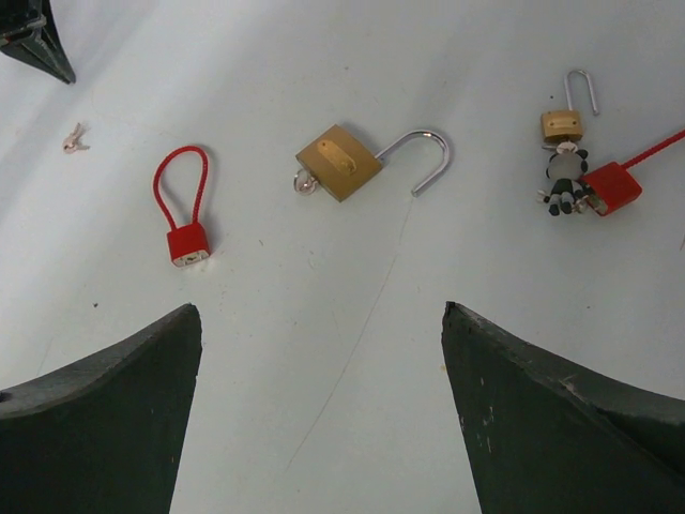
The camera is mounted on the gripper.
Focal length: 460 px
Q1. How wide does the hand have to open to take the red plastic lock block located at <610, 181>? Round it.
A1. ~4 cm

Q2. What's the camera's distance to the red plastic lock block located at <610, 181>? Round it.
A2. ~35 cm

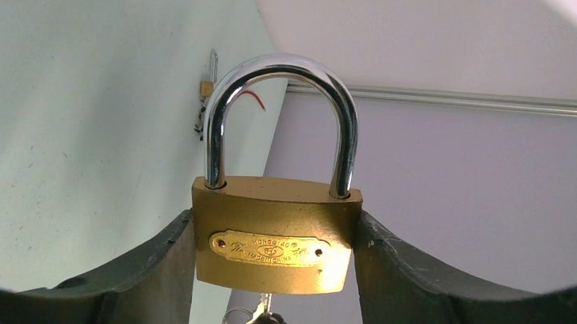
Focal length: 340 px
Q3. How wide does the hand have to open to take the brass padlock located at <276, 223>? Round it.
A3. ~5 cm

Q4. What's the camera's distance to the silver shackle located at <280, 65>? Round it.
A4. ~11 cm

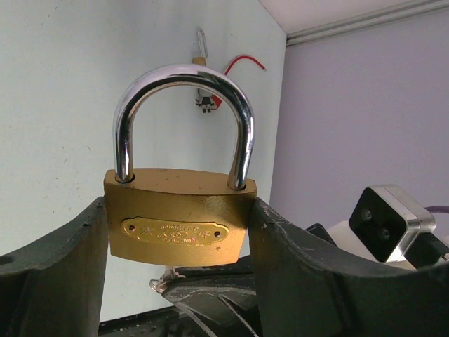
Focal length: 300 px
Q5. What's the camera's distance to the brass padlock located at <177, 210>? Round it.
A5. ~13 cm

